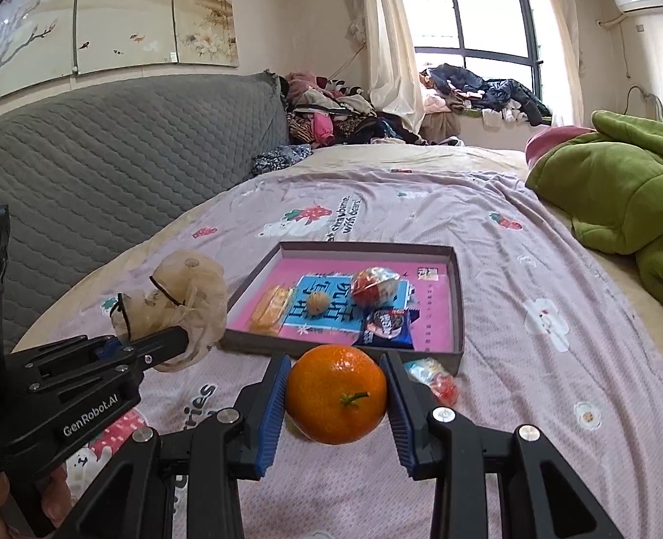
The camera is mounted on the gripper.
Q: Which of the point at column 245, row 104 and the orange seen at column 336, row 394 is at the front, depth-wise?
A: the orange seen at column 336, row 394
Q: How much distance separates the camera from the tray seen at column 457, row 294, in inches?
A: approximately 14 inches
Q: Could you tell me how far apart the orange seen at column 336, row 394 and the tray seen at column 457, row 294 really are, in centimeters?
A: approximately 30 centimeters
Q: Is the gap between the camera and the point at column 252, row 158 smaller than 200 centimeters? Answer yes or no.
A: yes
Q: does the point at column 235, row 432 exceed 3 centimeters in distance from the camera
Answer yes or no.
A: yes
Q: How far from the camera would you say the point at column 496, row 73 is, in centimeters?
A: approximately 234 centimeters
